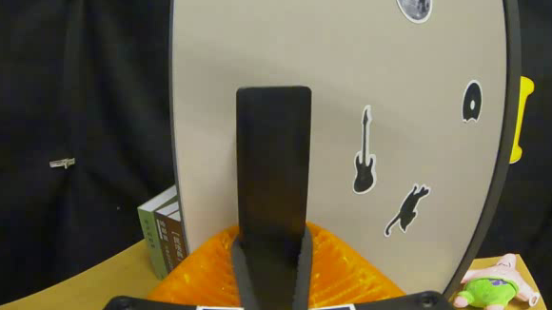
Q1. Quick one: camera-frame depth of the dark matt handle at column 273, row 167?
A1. 12 centimeters

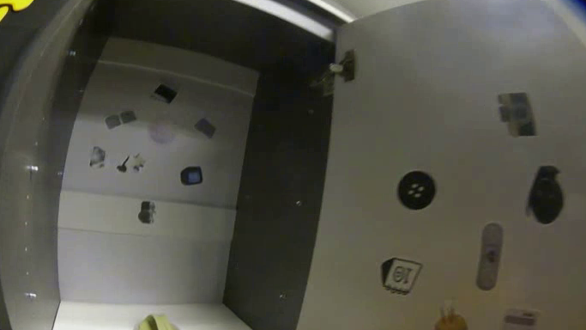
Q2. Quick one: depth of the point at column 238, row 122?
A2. 59 centimeters

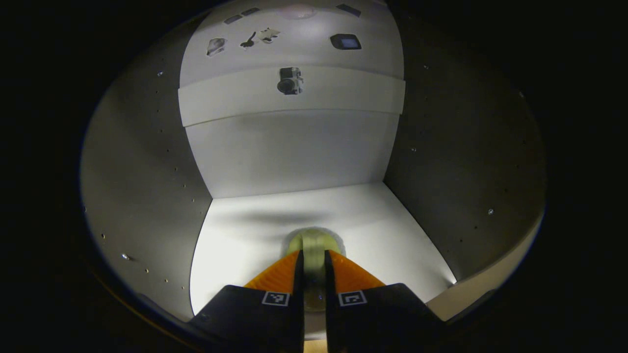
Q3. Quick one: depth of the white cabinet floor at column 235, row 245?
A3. 18 centimeters

